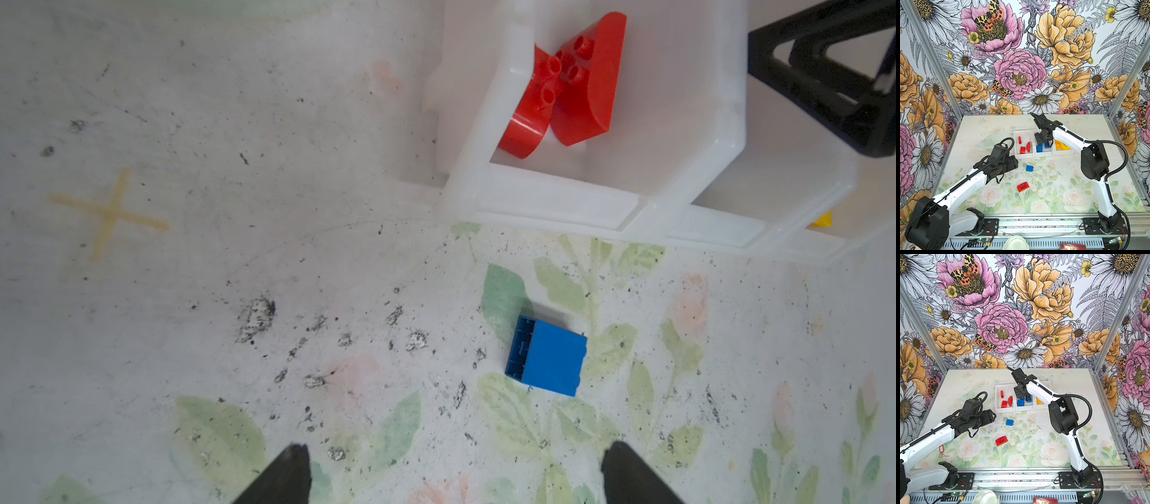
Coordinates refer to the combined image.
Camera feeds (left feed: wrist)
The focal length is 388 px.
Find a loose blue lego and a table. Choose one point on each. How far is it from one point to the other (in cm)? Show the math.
Loose blue lego: pixel (548, 356), depth ~ 20.0 cm
Table: pixel (161, 334), depth ~ 13.8 cm
Gap across the image ~ 15.4 cm
Depth gap = 20.0 - 13.8 = 6.2 cm
Total distance = sqrt(gap across the image**2 + depth gap**2) = sqrt(15.4**2 + 6.2**2) = 16.6 cm
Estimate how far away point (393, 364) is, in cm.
17.7
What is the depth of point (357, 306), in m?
0.17
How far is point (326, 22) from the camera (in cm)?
16.7
